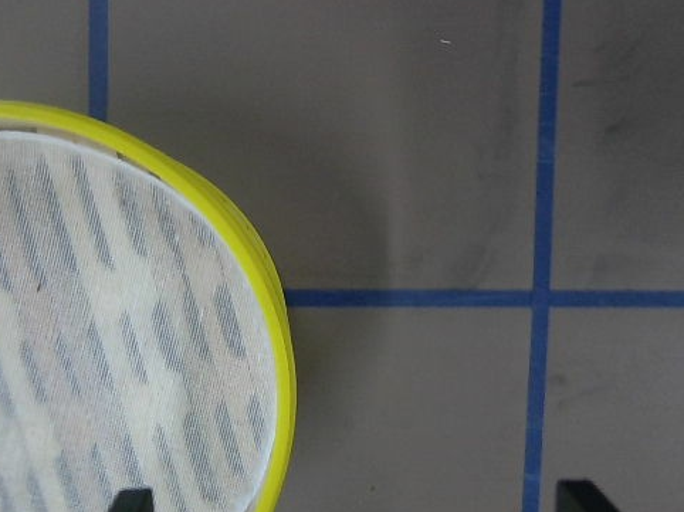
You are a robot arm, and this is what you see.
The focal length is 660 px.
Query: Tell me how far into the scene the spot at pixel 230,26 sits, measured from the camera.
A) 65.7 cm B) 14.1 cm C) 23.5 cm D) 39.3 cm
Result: D) 39.3 cm
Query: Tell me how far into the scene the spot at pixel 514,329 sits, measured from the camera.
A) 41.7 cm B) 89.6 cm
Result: A) 41.7 cm
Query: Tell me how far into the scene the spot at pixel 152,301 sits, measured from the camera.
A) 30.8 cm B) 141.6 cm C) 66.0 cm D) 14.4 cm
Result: A) 30.8 cm
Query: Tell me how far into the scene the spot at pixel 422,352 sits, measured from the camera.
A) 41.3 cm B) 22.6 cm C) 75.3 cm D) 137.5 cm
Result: A) 41.3 cm
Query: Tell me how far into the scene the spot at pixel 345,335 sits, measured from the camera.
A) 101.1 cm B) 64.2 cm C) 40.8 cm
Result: C) 40.8 cm
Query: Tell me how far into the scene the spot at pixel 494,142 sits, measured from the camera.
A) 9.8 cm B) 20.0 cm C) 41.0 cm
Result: C) 41.0 cm
